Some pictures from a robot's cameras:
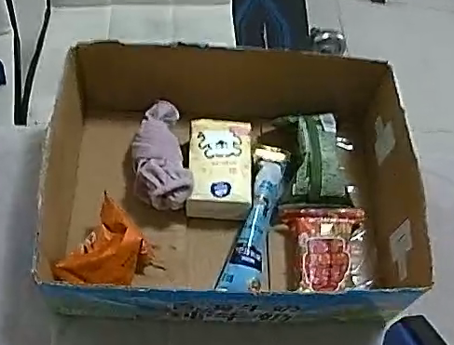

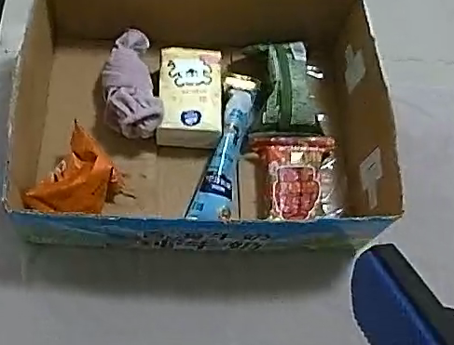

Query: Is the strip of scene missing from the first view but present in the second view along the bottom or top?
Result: bottom
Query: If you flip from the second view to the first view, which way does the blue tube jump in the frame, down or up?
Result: down
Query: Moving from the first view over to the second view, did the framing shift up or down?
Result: down
